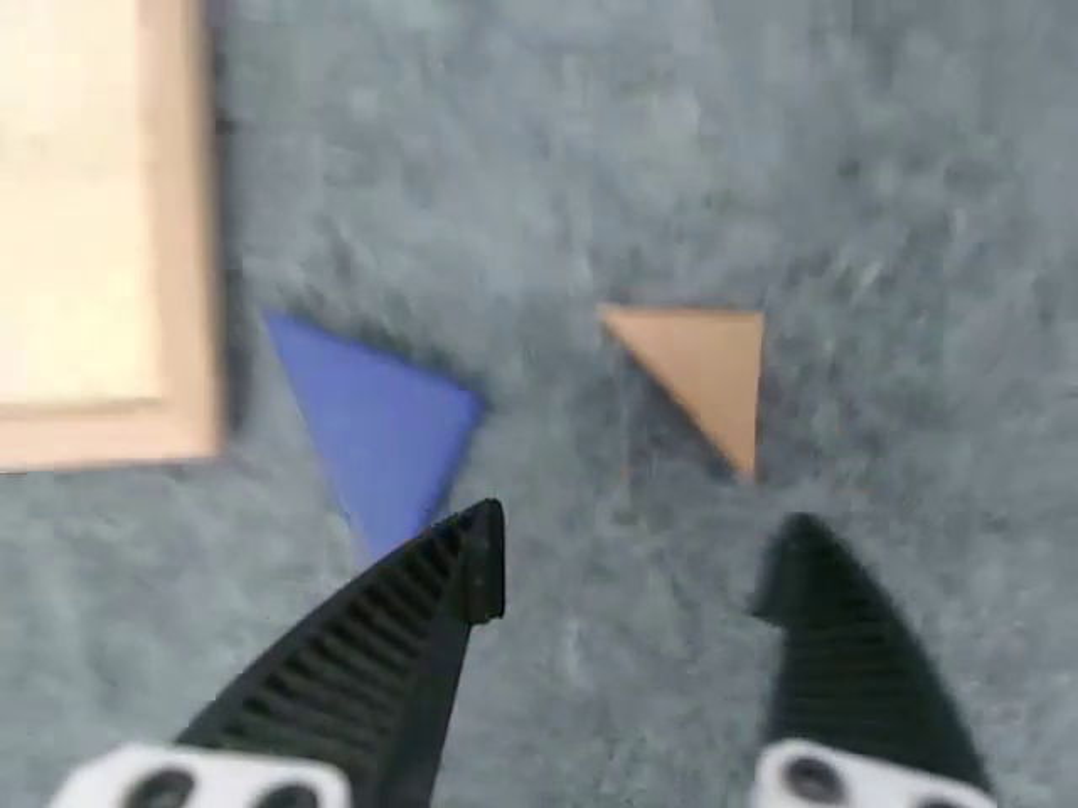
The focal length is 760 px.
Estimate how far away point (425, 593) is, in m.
0.104
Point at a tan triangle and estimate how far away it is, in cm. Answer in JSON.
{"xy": [701, 352], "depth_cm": 15.6}
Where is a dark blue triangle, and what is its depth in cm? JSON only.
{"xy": [391, 425], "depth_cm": 15.1}
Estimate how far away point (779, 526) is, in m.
0.168
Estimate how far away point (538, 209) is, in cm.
16.2
